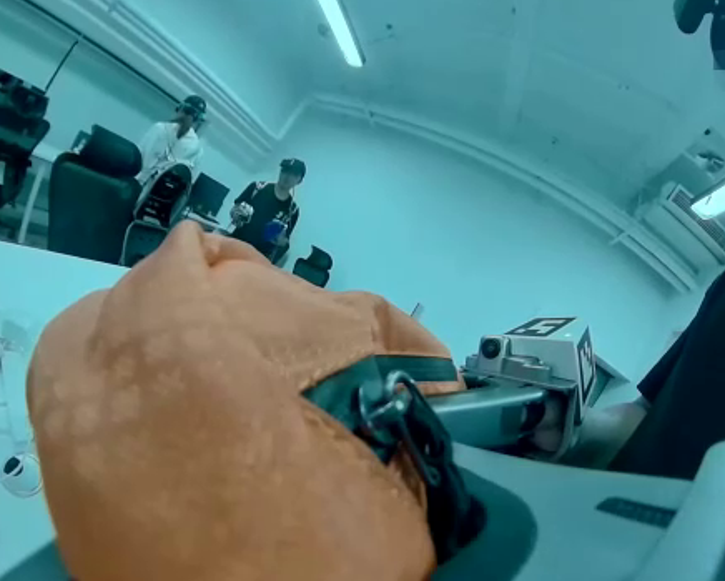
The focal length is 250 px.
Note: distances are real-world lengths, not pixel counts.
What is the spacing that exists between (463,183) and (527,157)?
676 millimetres

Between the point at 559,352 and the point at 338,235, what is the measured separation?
8.157 ft

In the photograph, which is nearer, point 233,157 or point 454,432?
point 454,432

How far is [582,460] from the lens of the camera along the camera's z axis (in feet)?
0.443

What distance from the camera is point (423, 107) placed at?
2.417 m

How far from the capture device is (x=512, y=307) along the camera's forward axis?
6.642 feet

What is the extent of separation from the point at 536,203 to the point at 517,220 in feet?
0.899

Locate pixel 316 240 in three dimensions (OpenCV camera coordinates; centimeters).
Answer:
(-47.7, -52.4, 258.9)

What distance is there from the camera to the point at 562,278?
6.320 feet

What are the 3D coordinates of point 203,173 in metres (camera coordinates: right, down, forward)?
(-1.874, -1.397, 2.585)

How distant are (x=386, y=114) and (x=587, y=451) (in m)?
3.102

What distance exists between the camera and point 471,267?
2168 millimetres

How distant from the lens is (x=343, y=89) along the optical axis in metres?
2.677

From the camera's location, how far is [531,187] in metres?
2.098

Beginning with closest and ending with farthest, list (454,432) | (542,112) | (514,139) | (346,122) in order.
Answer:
(454,432), (542,112), (514,139), (346,122)

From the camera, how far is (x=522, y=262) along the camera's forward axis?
2.048 m

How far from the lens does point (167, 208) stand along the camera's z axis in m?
1.364

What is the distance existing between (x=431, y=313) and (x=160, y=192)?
2.227 m

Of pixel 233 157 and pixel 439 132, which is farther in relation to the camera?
pixel 233 157

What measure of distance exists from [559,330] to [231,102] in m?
3.214

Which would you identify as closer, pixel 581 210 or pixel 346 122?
pixel 581 210

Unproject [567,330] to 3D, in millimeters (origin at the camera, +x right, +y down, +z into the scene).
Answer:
(171, 31, 172)

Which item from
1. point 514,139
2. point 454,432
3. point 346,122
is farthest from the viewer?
point 346,122
